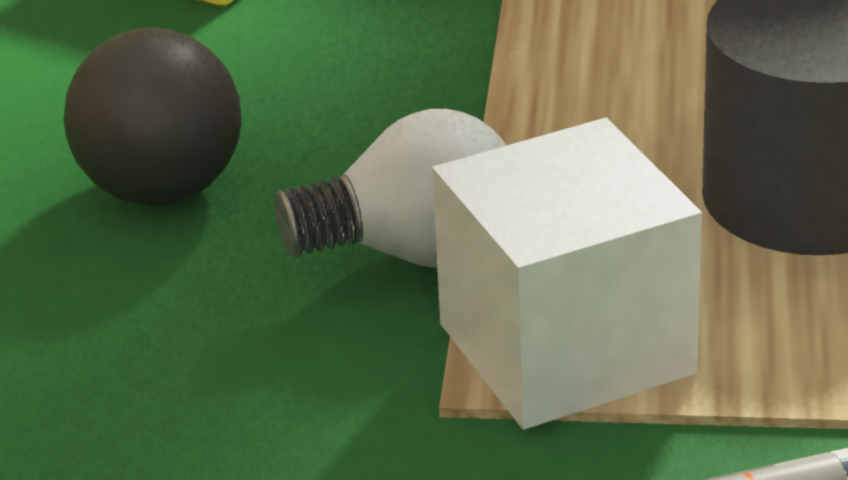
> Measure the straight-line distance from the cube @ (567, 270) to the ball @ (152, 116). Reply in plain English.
The distance of the cube @ (567, 270) from the ball @ (152, 116) is about 0.128 meters.
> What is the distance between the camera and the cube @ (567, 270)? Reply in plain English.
From the viewpoint of this photo, the cube @ (567, 270) is 0.500 meters away.
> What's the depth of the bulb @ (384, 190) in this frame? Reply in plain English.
Along the camera's viewing axis, the bulb @ (384, 190) is 0.550 meters out.
